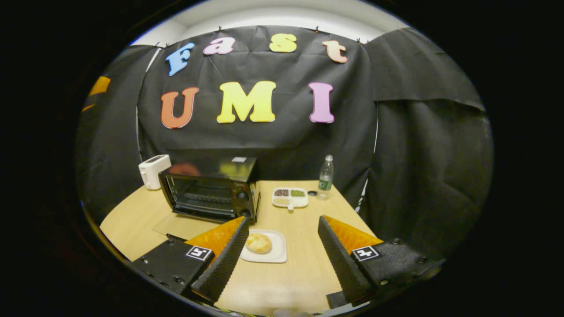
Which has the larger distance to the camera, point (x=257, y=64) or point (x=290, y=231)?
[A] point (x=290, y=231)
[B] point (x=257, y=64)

B

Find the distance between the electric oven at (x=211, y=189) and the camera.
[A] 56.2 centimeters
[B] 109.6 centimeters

A

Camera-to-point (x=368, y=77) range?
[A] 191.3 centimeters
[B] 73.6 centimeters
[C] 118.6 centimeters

B

